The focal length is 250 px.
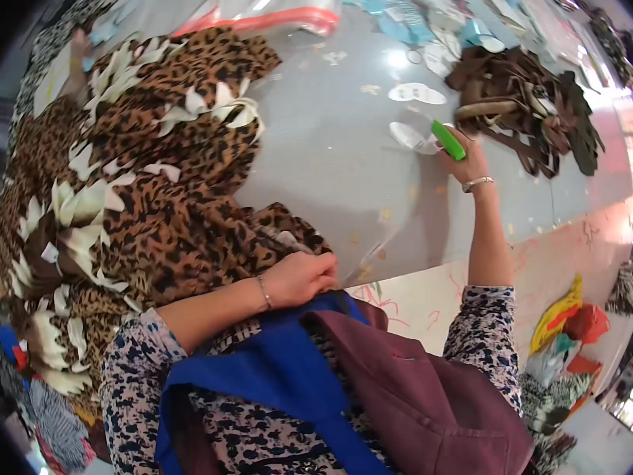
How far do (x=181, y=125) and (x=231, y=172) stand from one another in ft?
0.458

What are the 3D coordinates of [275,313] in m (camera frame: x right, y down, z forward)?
(-0.063, 0.114, 0.353)

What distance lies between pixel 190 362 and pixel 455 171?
468mm

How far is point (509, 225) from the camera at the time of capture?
1.481 ft

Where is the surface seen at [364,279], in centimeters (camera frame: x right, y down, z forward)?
(9.2, 8.0, 45.9)

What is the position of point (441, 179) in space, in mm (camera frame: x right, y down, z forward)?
(247, -117, 432)

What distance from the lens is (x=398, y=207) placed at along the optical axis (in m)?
0.440

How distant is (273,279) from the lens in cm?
30.2

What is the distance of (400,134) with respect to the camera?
0.424 metres

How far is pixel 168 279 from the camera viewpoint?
0.963 feet

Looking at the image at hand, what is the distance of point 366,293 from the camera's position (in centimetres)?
126.2

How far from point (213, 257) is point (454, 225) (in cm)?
46.2

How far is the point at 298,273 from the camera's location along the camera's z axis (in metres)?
0.312

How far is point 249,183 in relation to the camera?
0.438 metres

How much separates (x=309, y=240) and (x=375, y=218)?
0.129 meters

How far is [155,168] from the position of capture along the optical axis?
36.4 centimetres
